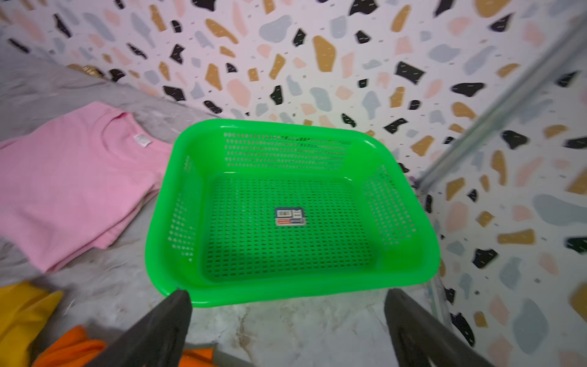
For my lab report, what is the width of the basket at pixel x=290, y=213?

About 260 mm, judging by the image.

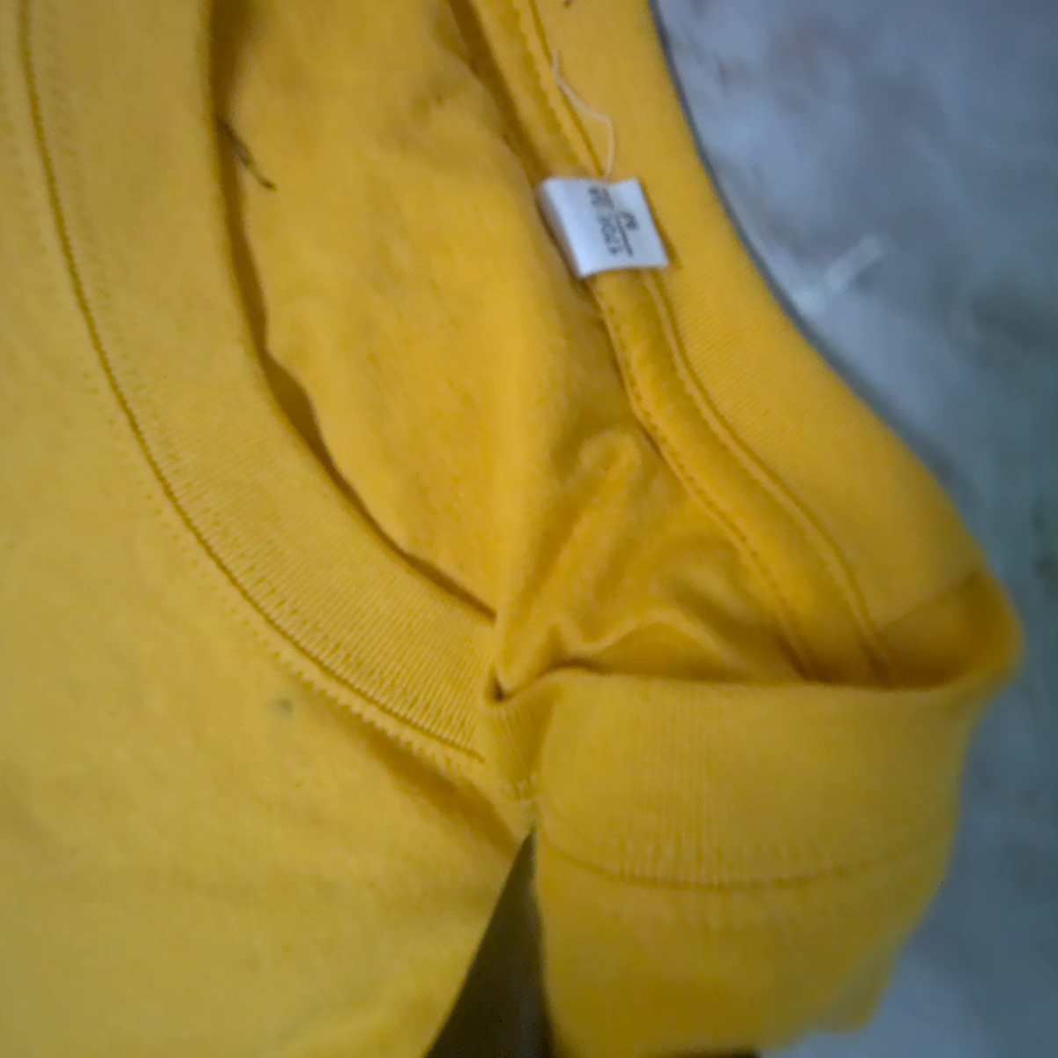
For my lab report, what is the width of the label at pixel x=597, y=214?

About 16 mm, judging by the image.

